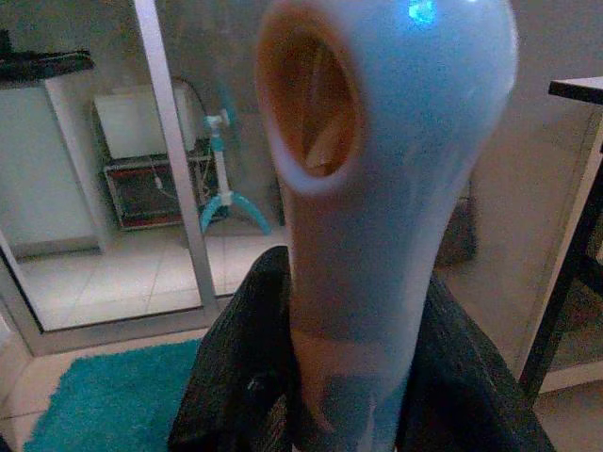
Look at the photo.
depth of the spot at pixel (98, 366) (cm): 90
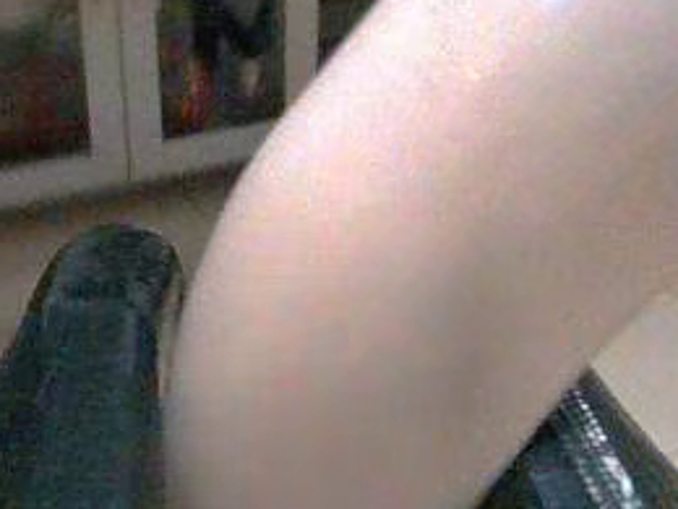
depth of the spot at pixel (337, 507) (cm): 6
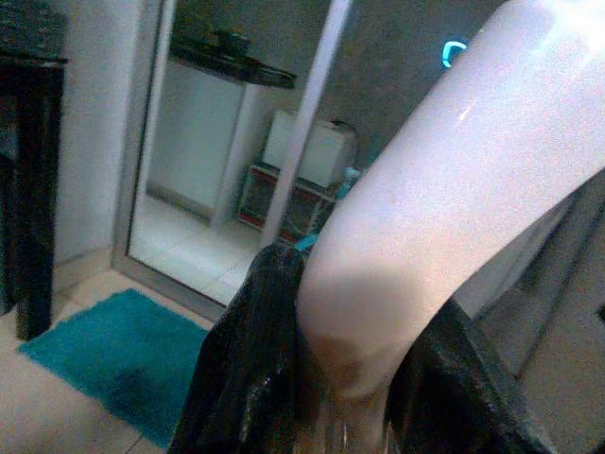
depth of the spot at pixel (416, 299) (cm): 6
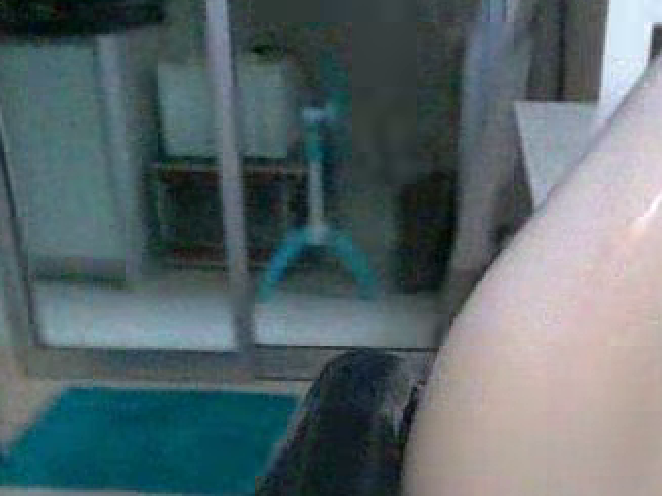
depth of the spot at pixel (614, 288) (cm): 6
